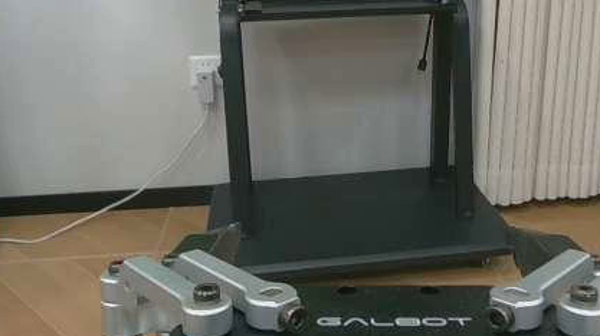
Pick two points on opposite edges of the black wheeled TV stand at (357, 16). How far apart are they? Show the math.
Actual span: about 55.1 cm
Edge pixels: (219, 19), (467, 14)
Span in pixels = sqrt((467 - 219)^2 + (19 - 14)^2) = 248 px
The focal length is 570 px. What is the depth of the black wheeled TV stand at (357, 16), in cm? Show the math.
Depth = focal length * actual span / span in pixels = 570 * 55.1 / 248 = 126.6 cm
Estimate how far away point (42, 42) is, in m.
1.426
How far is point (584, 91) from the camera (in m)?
1.463
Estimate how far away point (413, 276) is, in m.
1.271
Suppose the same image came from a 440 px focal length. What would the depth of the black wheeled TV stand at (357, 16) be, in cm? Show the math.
Depth = focal length * actual span / span in pixels = 440 * 55.1 / 248 = 97.8 cm
